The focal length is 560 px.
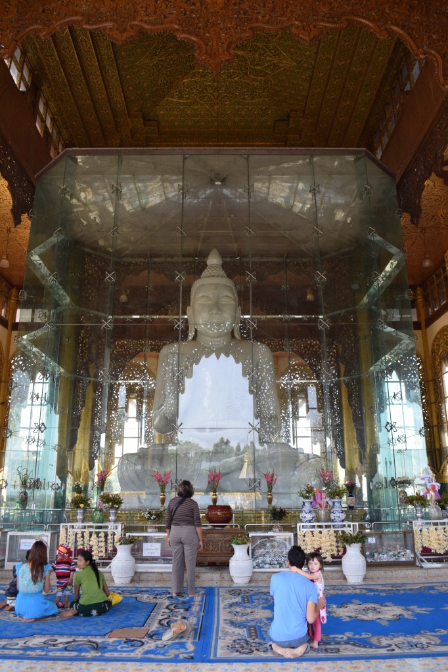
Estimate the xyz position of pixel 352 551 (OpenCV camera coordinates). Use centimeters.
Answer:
(108, 182, 472)

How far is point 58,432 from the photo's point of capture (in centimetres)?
659

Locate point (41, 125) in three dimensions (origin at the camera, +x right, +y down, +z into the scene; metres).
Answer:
(-2.50, -2.88, 7.64)

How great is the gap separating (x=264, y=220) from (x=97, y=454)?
12.4ft

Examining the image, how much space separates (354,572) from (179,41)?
6504 millimetres

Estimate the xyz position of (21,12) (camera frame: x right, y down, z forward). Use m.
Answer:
(-1.99, -3.18, 5.48)

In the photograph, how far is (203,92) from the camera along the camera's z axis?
7965 mm

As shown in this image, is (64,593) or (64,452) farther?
(64,452)

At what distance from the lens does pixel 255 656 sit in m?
2.74

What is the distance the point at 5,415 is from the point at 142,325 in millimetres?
5398

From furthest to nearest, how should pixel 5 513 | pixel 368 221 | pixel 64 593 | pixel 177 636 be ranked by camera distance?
pixel 368 221 > pixel 5 513 > pixel 64 593 > pixel 177 636

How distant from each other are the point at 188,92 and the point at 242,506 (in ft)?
18.7

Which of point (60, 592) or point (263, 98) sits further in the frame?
point (263, 98)

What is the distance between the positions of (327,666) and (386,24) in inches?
221

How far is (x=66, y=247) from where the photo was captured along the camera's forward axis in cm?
735

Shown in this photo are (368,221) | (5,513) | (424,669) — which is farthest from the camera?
(368,221)

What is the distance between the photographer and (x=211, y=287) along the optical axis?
7539mm

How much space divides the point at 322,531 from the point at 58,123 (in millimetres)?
6648

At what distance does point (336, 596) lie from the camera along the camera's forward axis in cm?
412

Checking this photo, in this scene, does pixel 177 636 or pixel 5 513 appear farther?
pixel 5 513

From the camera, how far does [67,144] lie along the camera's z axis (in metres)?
8.53

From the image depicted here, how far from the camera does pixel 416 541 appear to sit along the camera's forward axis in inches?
206

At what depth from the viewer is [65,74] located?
23.8 ft
